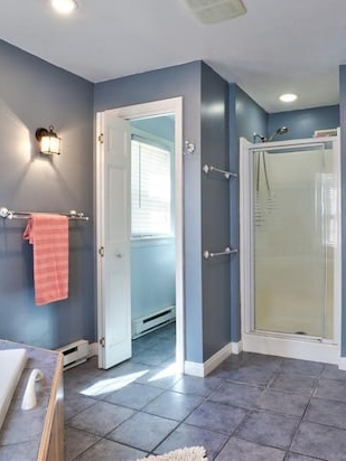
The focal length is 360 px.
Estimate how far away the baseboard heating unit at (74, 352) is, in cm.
297.1
